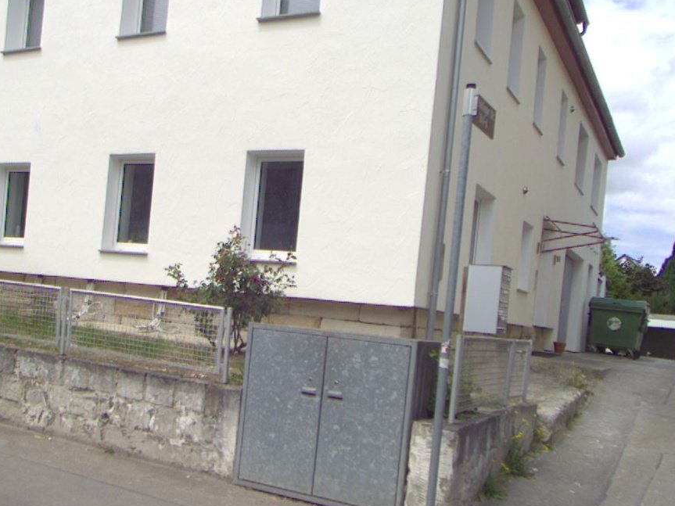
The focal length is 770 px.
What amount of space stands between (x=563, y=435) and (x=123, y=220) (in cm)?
603

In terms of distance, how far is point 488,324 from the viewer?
6727mm

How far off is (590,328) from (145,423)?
58.1ft

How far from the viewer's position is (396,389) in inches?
219

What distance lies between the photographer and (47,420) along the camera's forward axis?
684cm

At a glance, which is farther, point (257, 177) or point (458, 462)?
point (257, 177)

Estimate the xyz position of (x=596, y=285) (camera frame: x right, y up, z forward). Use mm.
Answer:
(6890, -899, 22225)

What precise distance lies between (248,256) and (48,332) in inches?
94.1

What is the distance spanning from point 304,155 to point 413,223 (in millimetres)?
1635

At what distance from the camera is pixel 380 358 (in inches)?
221

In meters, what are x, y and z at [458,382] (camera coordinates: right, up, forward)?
(0.83, -0.88, 5.54)

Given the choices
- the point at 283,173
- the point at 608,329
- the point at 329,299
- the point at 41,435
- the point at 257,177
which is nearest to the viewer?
the point at 41,435

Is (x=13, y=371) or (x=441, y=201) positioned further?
(x=441, y=201)

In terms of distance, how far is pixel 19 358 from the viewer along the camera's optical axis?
700 cm

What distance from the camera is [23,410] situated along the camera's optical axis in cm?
694

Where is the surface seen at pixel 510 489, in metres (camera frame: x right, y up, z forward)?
(1.38, -1.85, 6.37)

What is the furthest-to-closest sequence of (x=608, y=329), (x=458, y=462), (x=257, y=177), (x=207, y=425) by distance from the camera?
(x=608, y=329) → (x=257, y=177) → (x=207, y=425) → (x=458, y=462)

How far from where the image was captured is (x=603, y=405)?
34.4 ft

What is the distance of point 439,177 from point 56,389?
4547 millimetres

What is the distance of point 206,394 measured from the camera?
20.2 feet

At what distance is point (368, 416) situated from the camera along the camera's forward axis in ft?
18.3

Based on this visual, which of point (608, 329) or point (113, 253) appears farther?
point (608, 329)

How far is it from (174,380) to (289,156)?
147 inches
